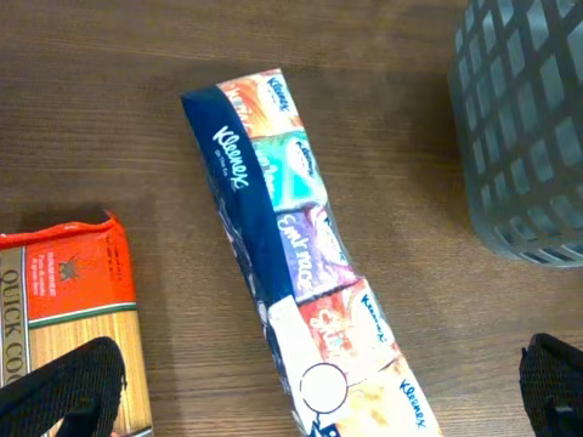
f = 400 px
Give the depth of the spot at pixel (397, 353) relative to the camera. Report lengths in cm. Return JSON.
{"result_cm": 22.8}
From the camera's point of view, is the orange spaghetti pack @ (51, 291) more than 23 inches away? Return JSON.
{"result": false}
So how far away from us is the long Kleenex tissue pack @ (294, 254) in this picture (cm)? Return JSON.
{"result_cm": 23.4}
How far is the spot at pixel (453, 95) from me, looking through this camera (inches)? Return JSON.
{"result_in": 13.2}
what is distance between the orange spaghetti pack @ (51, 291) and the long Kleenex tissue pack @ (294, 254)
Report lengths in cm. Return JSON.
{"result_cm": 15.1}
